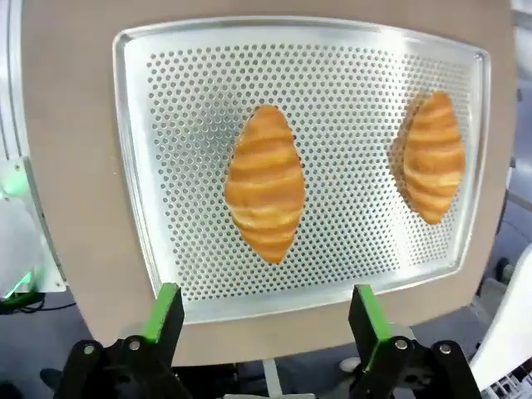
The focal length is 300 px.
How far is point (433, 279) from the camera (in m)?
0.380
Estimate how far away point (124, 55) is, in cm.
22.1
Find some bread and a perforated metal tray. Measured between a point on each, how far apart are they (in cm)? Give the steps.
Bread: at (264, 184), depth ≈ 23.9 cm
Perforated metal tray: at (344, 79), depth ≈ 26.1 cm
Difference in the image plane ≈ 12.7 cm
Depth difference = 26.1 - 23.9 = 2.2 cm
Total distance = sqrt(difference in the image plane^2 + depth difference^2) = sqrt(12.7^2 + 2.2^2) = 12.9 cm
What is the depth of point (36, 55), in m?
0.201
